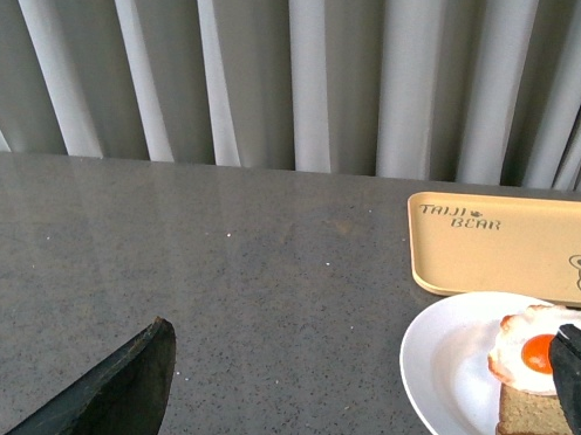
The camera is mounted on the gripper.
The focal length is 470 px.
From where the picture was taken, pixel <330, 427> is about 0.345 metres away.
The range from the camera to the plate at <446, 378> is 0.374 metres.
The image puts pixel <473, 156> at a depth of 0.691 metres.
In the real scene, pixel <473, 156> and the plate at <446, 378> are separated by 0.415 metres, point to point.
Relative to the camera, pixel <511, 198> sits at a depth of 0.640 metres.
